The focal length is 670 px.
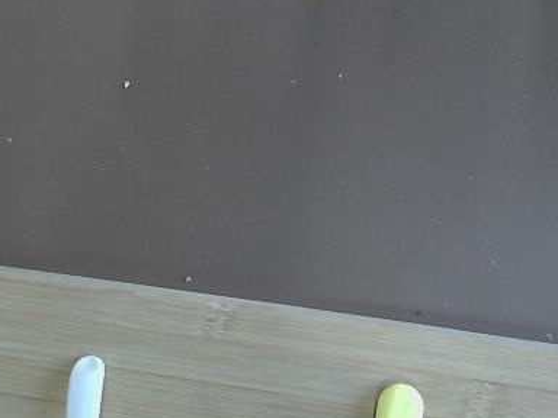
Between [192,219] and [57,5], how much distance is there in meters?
0.139

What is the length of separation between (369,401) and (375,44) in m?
0.182

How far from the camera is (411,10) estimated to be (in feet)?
1.151

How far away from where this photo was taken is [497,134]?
0.352m

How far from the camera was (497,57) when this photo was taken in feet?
1.149

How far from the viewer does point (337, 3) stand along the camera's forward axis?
1.155 feet

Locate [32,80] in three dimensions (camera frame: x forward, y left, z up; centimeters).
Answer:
(35.9, 13.5, 7.1)

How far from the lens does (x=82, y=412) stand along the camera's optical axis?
330 mm

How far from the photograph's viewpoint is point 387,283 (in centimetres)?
35.6

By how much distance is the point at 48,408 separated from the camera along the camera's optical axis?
13.64 inches

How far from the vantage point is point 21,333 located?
0.346 metres

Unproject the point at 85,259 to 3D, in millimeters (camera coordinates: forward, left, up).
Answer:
(361, 106, -27)

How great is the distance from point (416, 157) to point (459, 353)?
100mm

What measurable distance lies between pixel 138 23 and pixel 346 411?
0.752 ft

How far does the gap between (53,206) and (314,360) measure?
0.531 ft

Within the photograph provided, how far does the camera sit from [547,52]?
13.75 inches

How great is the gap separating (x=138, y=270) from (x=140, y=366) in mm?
50

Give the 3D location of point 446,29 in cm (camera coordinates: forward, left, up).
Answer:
(35.1, -8.7, 9.3)
